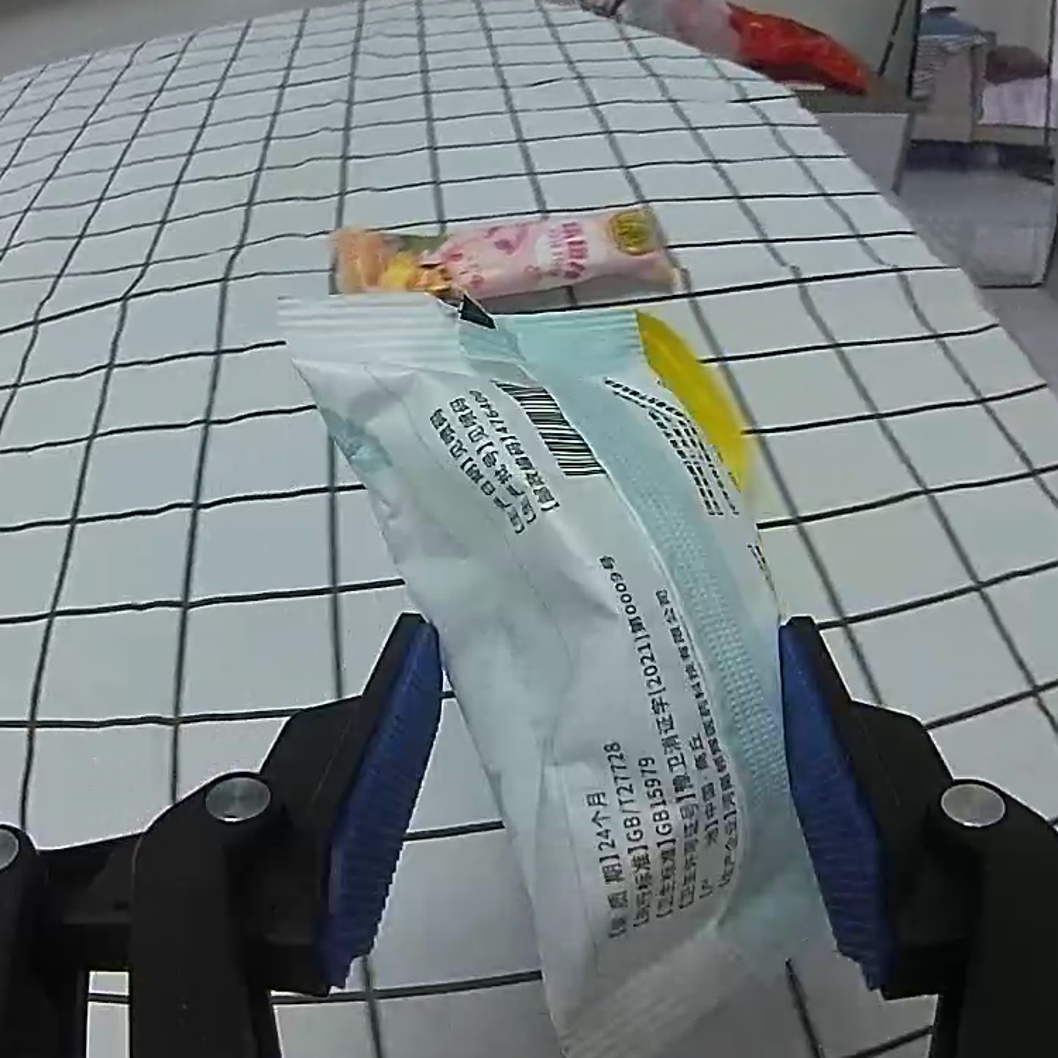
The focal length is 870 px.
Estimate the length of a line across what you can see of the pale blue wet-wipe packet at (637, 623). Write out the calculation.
Physical span ~ 4.7 cm
Opposite edges: (454, 695), (768, 572)
Apparent span = sqrt((768 - 454)**2 + (695 - 572)**2) = 337 px
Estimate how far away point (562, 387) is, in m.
0.123
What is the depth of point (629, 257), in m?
0.322
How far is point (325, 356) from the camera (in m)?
0.120
